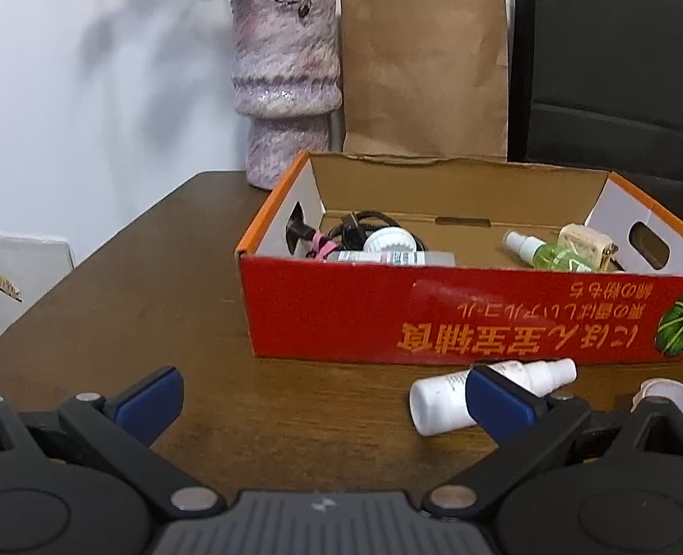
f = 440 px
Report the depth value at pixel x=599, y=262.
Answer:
~313mm.
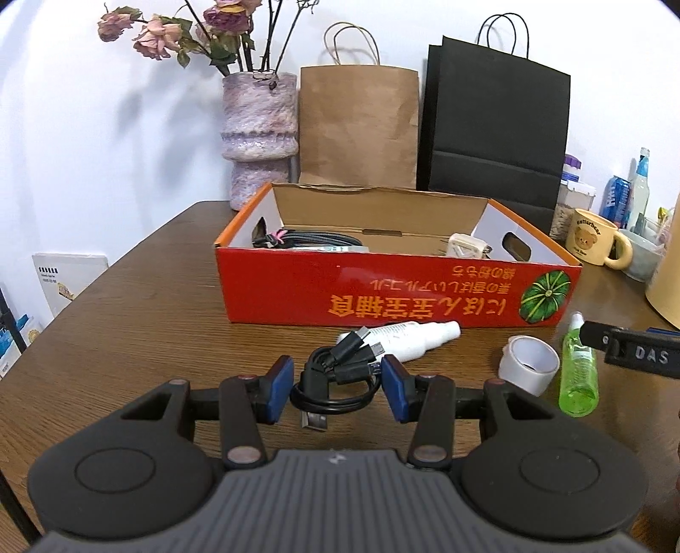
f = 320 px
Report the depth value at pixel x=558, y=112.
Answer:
~387mm.
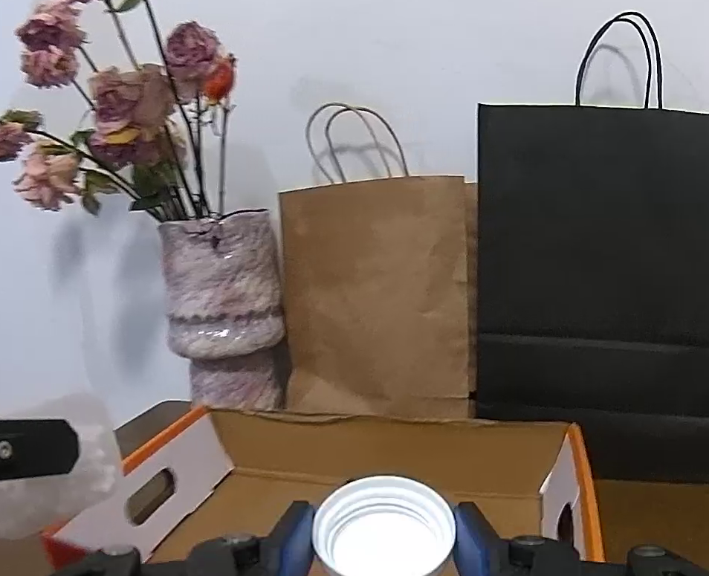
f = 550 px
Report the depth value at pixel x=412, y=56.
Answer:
~557mm.
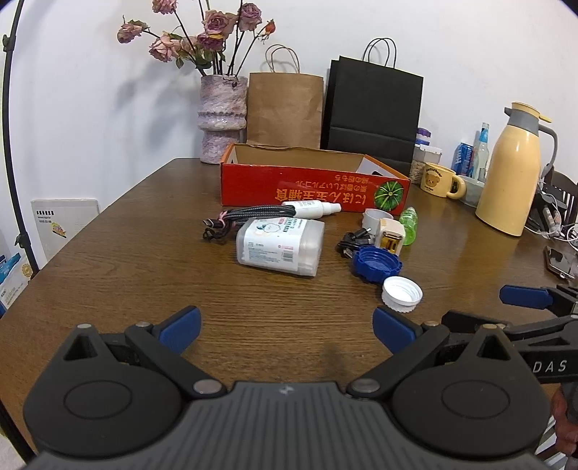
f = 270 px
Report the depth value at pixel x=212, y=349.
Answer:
~184mm.
